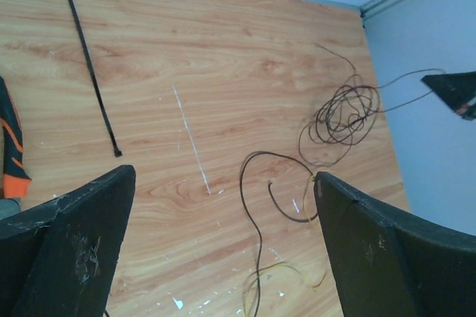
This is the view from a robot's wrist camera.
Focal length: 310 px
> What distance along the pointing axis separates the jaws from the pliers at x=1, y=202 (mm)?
approximately 60 millimeters
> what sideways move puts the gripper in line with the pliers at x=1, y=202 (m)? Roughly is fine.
0.22 meters to the left
